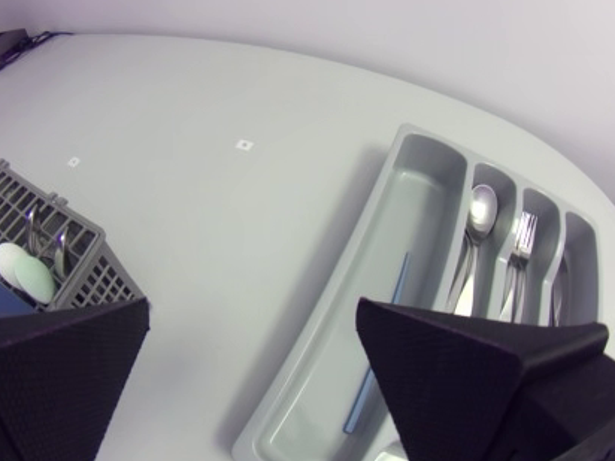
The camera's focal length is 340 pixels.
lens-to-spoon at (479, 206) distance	337 mm
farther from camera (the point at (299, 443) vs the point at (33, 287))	The point at (299, 443)
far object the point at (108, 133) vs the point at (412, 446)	The point at (108, 133)
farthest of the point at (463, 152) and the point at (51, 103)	The point at (51, 103)
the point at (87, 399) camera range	58 mm
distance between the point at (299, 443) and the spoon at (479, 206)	290 mm
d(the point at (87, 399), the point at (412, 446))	79 mm
